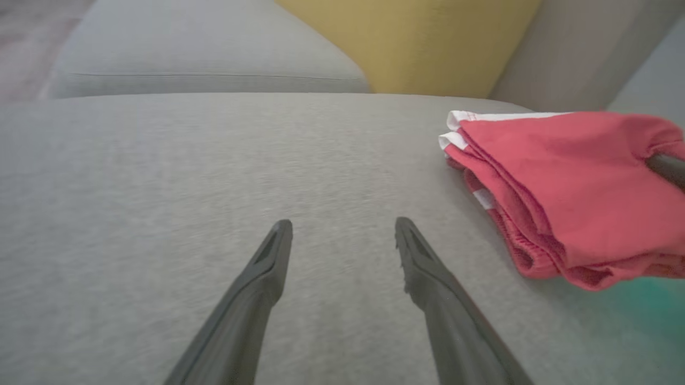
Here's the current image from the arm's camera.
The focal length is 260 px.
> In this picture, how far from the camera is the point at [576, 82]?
Approximately 54.4 cm
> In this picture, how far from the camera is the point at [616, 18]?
Approximately 46.3 cm
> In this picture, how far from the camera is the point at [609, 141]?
Approximately 18.3 cm
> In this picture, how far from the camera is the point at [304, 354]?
Approximately 11.1 cm
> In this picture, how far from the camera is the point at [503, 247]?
Approximately 18.1 cm
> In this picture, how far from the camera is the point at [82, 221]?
Approximately 13.1 cm
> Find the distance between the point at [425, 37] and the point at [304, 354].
Approximately 58.6 cm
